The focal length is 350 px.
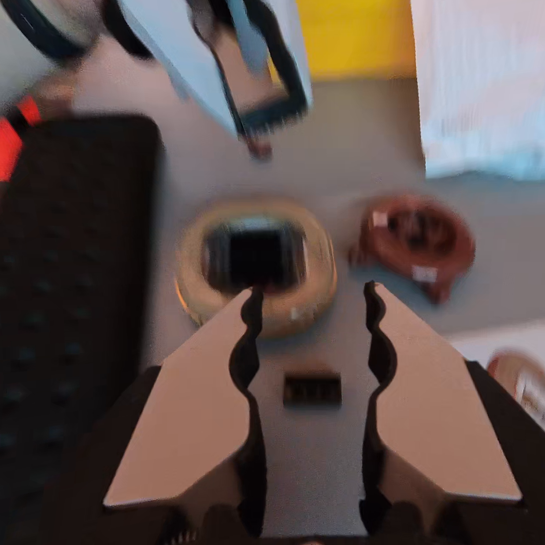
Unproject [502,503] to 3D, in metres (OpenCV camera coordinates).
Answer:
(0.040, 0.040, 0.052)

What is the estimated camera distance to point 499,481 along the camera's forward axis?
0.055 m

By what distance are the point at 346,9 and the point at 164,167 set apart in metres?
0.213

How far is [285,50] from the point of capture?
174 mm

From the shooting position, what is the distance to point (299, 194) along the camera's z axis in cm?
29.3

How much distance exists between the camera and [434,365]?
0.084 meters

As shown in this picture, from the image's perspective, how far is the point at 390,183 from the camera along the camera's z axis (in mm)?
296

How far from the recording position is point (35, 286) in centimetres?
22.7

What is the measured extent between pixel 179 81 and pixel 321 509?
0.211 meters

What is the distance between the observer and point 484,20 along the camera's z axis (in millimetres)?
279

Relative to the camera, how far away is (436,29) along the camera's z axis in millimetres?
283

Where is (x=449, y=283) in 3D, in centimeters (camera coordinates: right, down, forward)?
(11.6, 0.8, 21.7)

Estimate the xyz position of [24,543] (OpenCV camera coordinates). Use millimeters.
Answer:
(-39, 44, 57)

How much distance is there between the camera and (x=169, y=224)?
0.280 meters

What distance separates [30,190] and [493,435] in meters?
0.307
